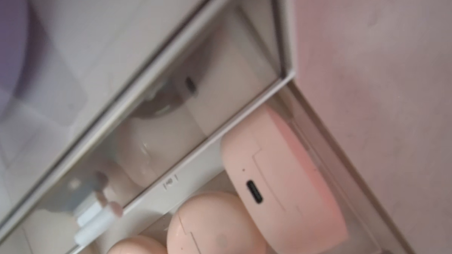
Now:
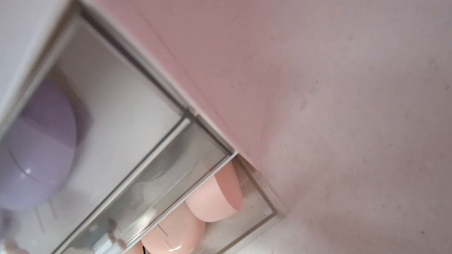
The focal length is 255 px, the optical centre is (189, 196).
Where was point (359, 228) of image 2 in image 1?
[438, 194]
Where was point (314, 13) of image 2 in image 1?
out of view
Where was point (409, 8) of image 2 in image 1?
out of view
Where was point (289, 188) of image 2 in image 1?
[341, 138]
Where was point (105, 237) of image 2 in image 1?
[92, 198]
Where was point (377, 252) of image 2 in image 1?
out of view
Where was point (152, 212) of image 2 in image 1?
[160, 164]
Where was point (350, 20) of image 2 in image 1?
out of view
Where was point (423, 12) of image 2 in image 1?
out of view
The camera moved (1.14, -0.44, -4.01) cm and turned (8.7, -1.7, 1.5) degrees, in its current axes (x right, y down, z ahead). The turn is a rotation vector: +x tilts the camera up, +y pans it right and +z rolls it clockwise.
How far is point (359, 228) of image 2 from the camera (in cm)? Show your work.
Same point in image 1: (438, 194)
Lens distortion: small
With the camera's turn undone = (438, 194) rotated by (-8.7, 1.7, -1.5) degrees = (456, 227)
Shift in x = 456 - 359 = 97 px
Pixels from centre = 456 - 189 = 267 px
Depth = (focal length · move right - pixels from centre · move ahead) / shift = (255 · 1.14 - 267 · (-4.01)) / 97 = (290.7 - (-1070.67)) / 97 = 1361.37 / 97 = 14.0 cm
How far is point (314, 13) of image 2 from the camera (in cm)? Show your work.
Same point in image 1: out of view, so can't triangulate
Estimated depth ≈ 16.3 cm
